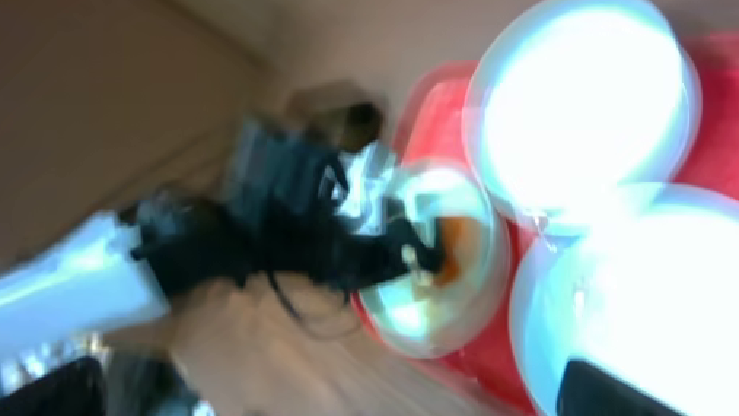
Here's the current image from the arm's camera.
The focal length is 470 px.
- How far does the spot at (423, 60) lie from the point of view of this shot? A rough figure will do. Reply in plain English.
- Measured from the camera, the spot at (423, 60) is 0.60 m away.
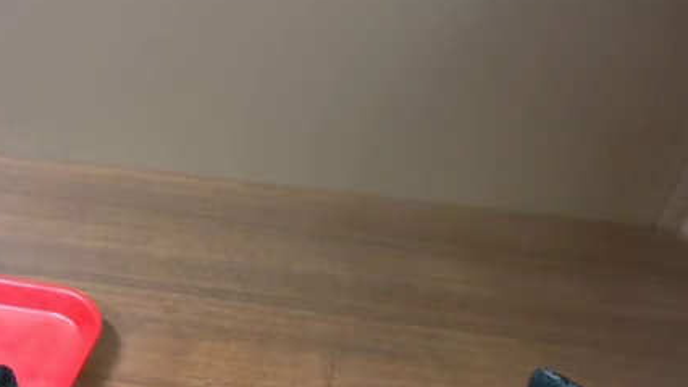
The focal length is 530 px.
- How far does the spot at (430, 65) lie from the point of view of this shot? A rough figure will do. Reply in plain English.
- Measured from the camera, the spot at (430, 65) is 0.59 m away.
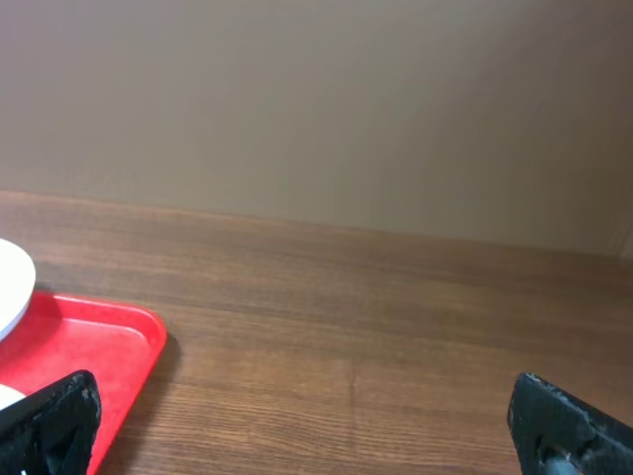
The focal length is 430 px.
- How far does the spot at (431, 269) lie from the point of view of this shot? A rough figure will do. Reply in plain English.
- Measured from the camera, the spot at (431, 269) is 0.55 m away.
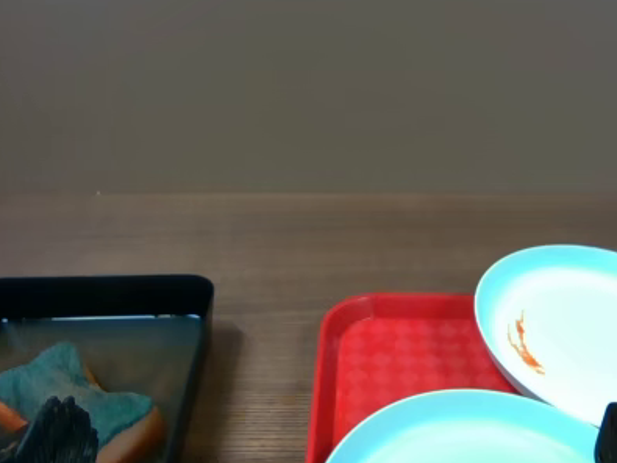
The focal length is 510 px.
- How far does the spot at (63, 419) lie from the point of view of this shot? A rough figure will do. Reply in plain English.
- Measured from the camera, the spot at (63, 419) is 0.09 m away.
